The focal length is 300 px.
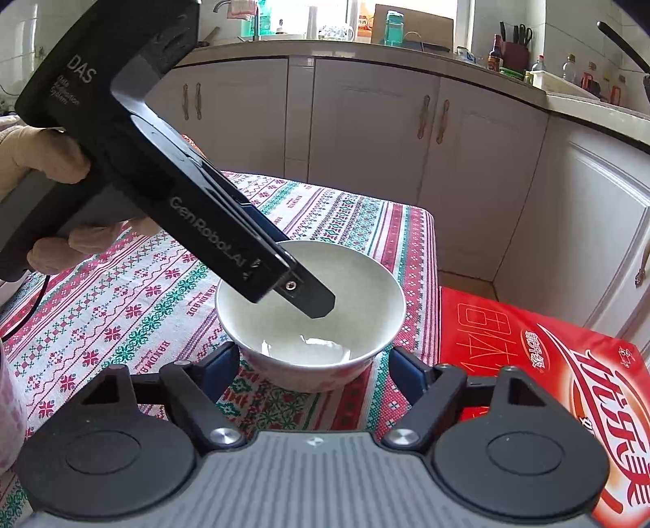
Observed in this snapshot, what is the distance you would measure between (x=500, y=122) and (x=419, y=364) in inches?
36.78

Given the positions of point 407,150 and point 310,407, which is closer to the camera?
point 310,407

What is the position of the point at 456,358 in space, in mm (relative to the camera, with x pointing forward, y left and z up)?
(217, -112, -62)

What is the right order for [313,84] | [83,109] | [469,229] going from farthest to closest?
[469,229], [313,84], [83,109]

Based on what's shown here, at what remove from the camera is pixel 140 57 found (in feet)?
0.27

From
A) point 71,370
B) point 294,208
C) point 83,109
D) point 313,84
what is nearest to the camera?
point 83,109

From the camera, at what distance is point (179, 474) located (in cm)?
4.1

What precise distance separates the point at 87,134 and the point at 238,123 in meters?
1.00

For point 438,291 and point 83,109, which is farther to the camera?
point 438,291

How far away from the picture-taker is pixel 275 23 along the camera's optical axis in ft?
3.51

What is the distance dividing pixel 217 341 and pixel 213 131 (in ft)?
3.29

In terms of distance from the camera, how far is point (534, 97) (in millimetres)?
585

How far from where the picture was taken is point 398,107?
2.547ft

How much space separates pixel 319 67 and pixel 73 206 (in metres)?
0.90

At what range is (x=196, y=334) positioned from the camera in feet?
0.68

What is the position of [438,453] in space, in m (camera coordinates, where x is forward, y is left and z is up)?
(0.048, -0.024, -0.034)

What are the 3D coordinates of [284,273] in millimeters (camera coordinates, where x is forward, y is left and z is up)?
(111, 11, 2)

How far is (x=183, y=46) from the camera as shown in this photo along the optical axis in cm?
11.3

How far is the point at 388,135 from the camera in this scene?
2.762 ft

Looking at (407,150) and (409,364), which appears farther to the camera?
(407,150)

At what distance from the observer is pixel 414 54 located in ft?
2.10

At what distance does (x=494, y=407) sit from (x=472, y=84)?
94.3cm

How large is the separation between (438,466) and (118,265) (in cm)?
31.8
